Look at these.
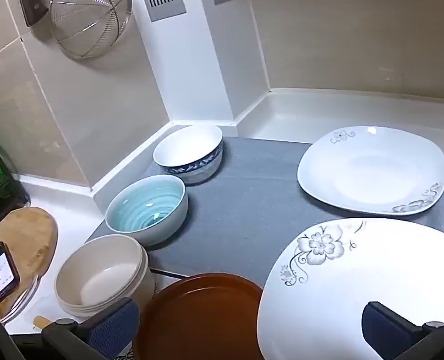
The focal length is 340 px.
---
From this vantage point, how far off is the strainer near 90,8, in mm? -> I'd estimate 438 millimetres.
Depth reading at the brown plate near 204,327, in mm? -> Close to 332 millimetres.
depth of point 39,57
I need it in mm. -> Roughly 434 millimetres from the viewpoint.
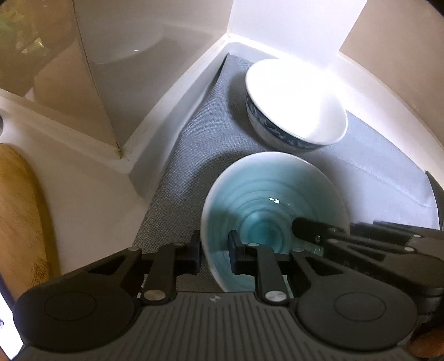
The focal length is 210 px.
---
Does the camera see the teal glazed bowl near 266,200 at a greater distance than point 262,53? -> no
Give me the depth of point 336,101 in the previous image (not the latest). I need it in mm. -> About 599 millimetres.
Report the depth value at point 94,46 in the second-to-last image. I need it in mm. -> Its depth is about 484 millimetres.
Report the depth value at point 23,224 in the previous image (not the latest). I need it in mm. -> It's about 606 millimetres away.
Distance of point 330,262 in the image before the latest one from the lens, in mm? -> The camera is 329 millimetres from point 330,262 in the image before the latest one.
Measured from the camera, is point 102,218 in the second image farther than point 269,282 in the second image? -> yes
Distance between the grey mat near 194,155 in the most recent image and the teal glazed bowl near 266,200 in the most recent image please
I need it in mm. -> 82 millimetres
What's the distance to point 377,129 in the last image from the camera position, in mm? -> The depth is 292 millimetres.
